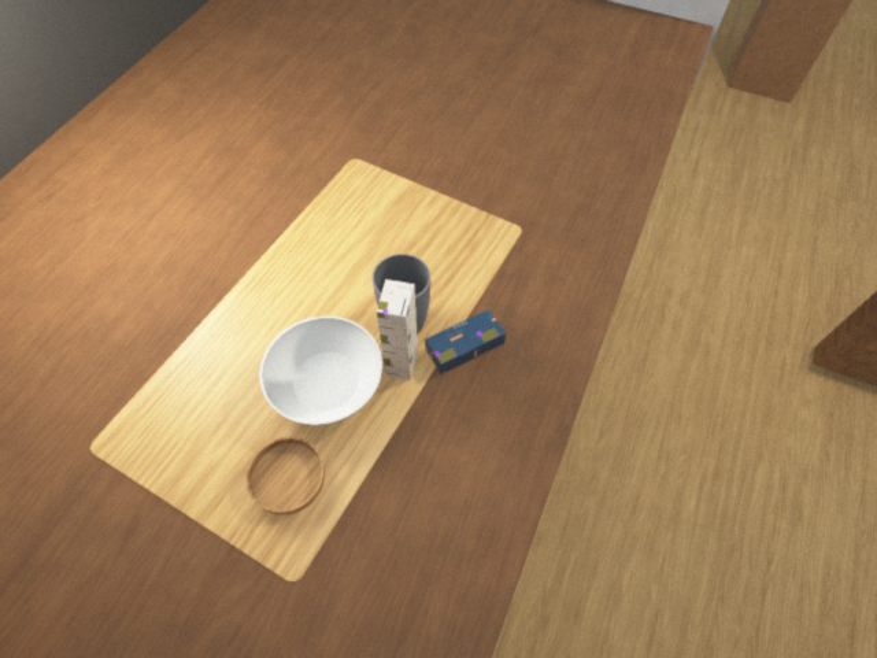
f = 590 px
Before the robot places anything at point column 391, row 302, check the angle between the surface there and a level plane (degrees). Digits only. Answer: 0
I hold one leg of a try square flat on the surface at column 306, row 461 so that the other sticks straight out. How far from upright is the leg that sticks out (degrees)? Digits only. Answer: 0
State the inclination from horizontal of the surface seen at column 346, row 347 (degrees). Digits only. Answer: 36
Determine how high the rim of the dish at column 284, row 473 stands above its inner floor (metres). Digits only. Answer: 0.015
